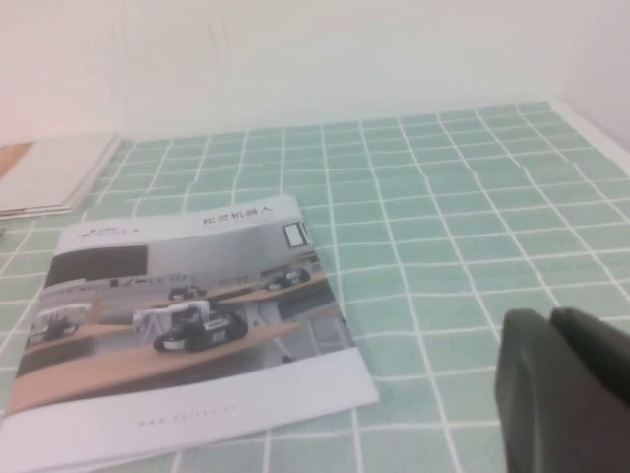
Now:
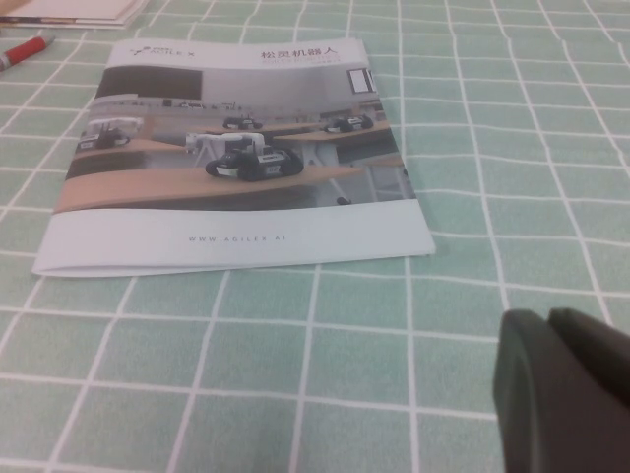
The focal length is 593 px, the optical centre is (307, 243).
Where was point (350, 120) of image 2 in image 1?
[289, 275]
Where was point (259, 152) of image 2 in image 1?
[205, 319]
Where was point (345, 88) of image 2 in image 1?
[281, 243]
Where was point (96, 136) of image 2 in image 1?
[45, 328]
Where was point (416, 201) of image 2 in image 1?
[356, 349]
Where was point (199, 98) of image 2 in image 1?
[145, 273]
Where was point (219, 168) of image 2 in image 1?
[166, 343]
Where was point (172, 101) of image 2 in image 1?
[119, 280]
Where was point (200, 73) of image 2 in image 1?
[145, 248]
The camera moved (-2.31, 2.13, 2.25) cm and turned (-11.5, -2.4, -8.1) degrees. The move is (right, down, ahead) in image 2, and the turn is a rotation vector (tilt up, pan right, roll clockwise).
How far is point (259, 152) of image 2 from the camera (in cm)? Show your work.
Same point in image 1: (205, 319)
Lens distortion: small
Without the rotation = (205, 319) rotated by (11.5, 2.4, 8.1) degrees = (229, 187)
Shift in y = 187 − 152 = 35 px
Pixels from centre = 187 − 243 = -56 px
Depth = (focal length × move down − pixels from centre × move ahead) ÷ shift = (593 × 2.13 − (-56) × 2.25) ÷ 35 = (1263.09 − (-126)) ÷ 35 = 1389.09 ÷ 35 = 39.7 cm
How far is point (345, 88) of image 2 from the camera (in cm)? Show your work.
Same point in image 1: (281, 243)
Lens distortion: small
Without the rotation = (281, 243) rotated by (11.5, 2.4, 8.1) degrees = (314, 121)
Shift in y = 121 − 88 = 33 px
Pixels from centre = 121 − 243 = -122 px
Depth = (focal length × move down − pixels from centre × move ahead) ÷ shift = (593 × 2.13 − (-122) × 2.25) ÷ 33 = (1263.09 − (-274.5)) ÷ 33 = 1537.59 ÷ 33 = 46.6 cm
